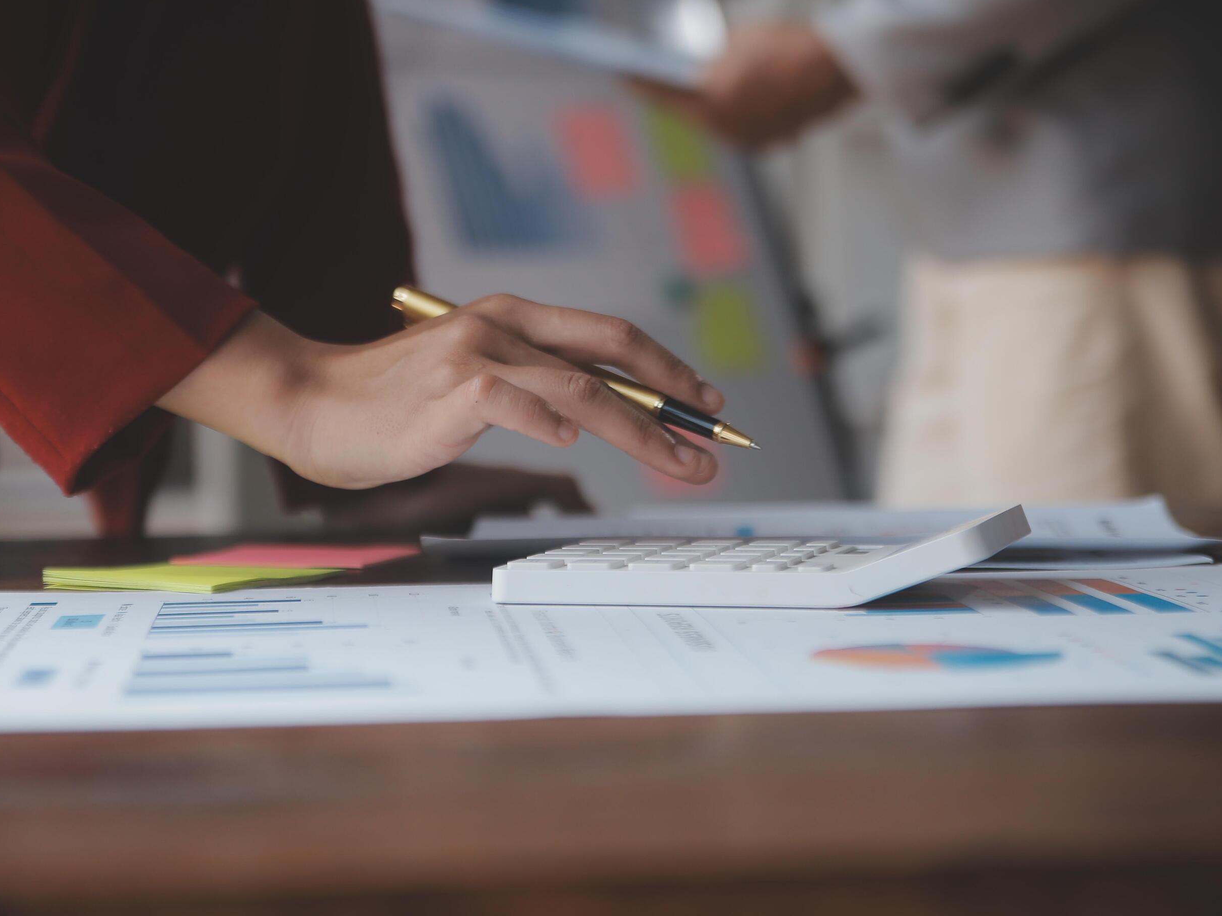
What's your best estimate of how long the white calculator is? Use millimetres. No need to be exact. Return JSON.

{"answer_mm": 159}

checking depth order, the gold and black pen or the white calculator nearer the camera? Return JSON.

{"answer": "white calculator"}

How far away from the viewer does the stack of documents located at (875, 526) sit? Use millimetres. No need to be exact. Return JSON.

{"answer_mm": 651}

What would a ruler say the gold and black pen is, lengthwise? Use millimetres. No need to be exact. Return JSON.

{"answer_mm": 139}

